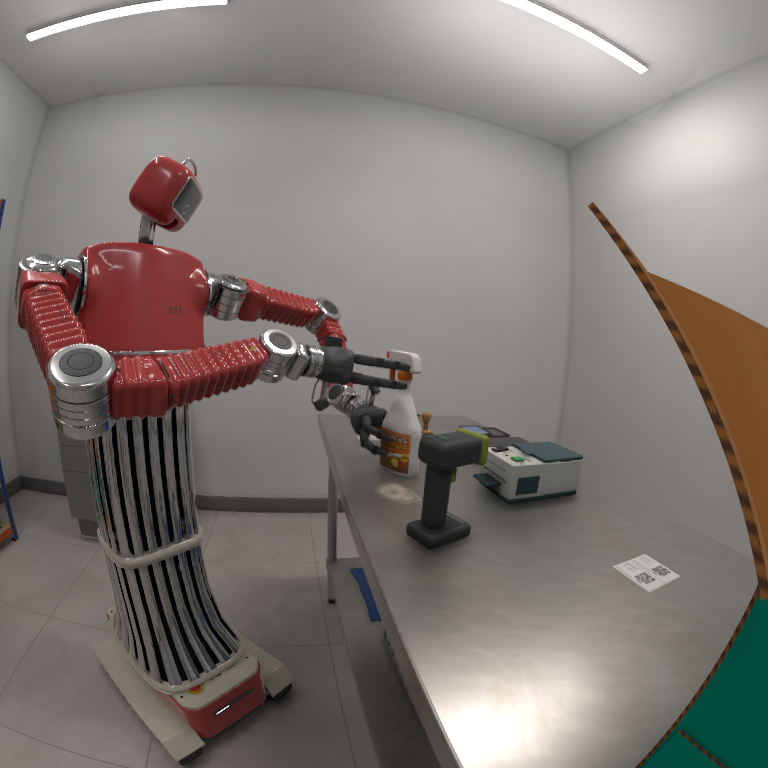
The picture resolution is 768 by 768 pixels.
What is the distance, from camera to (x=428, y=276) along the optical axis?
232.8 centimetres

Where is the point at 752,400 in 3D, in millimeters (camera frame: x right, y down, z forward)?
(224, 10, 156)

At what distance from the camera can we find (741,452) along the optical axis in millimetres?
126

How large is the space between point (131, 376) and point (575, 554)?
671 millimetres

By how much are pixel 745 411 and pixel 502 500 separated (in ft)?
1.918

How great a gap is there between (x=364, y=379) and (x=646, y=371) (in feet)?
6.556

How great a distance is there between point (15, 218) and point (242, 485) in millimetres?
2472

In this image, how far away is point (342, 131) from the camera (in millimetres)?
2069

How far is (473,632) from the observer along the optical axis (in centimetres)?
34.0

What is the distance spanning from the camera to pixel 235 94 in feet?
6.107

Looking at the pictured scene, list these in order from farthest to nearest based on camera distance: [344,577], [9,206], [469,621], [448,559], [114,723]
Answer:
1. [9,206]
2. [344,577]
3. [114,723]
4. [448,559]
5. [469,621]

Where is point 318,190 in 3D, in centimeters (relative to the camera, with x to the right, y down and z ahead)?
(-39.7, -117.2, 209.6)

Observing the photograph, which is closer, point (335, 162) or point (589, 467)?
point (335, 162)

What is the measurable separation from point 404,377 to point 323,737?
1.073 m

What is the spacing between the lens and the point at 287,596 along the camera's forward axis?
1.473 m

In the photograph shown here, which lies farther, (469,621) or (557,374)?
(557,374)

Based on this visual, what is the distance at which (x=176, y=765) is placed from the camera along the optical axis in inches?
21.77

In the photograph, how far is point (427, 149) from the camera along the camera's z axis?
2210mm

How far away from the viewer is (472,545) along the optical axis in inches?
20.91

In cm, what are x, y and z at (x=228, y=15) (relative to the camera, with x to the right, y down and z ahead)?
(-79.3, -187.9, 118.7)

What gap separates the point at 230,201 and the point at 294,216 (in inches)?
16.07

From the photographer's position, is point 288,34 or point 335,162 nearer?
point 288,34

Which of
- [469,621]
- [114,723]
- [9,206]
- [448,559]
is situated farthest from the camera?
[9,206]
